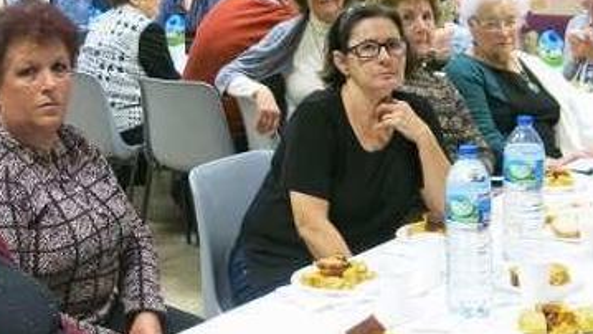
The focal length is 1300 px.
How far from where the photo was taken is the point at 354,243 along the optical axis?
3.10 meters

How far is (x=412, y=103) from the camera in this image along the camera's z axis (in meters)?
3.21

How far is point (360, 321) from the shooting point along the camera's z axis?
7.80 ft

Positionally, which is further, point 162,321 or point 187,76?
point 187,76

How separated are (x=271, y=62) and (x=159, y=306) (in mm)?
2095

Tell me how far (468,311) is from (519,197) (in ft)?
1.51

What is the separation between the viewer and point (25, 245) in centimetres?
261

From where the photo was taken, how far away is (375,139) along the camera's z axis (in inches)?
122

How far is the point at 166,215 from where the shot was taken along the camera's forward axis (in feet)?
20.1

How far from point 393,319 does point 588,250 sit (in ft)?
1.88

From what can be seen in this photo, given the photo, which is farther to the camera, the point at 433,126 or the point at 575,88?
the point at 575,88

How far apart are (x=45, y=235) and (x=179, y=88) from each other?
2.33 m

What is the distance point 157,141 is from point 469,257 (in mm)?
2877

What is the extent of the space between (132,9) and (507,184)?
295 centimetres

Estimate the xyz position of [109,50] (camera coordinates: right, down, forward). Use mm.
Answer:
(-777, -486, 5458)

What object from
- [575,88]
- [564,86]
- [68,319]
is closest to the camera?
[68,319]

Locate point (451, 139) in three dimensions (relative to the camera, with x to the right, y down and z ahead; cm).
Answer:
(41, -7, 346)

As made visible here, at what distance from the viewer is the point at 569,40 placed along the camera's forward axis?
17.2 ft

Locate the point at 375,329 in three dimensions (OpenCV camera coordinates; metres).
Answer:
(0.14, 0.28, 2.25)

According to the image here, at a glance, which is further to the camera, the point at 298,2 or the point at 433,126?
the point at 298,2

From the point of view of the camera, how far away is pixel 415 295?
8.28ft

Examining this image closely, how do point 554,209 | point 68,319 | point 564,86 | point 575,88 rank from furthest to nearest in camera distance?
point 575,88
point 564,86
point 554,209
point 68,319

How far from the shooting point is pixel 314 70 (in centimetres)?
476
